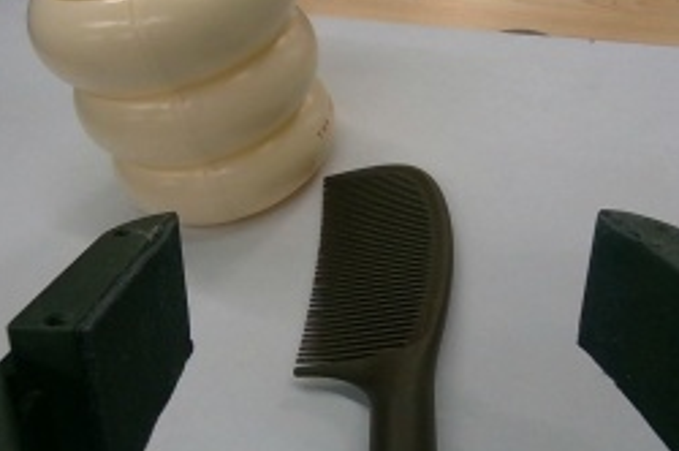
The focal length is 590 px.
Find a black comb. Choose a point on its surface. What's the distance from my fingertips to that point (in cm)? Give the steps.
Where the fingertips would meet: pixel (390, 297), depth ≈ 11.2 cm
Black comb: pixel (376, 324), depth ≈ 19.6 cm
Ahead = object depth - fingertip depth = 19.6 - 11.2 = 8.4 cm
Right of the fingertips ≈ 0.2 cm
Down from the fingertips ≈ 1.4 cm
Total distance = sqrt(ahead^2 + right^2 + down^2) = sqrt(8.4^2 + 0.2^2 + 1.4^2) = 8.5 cm
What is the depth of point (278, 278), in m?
0.228
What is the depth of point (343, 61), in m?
0.334
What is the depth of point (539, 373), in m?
0.178
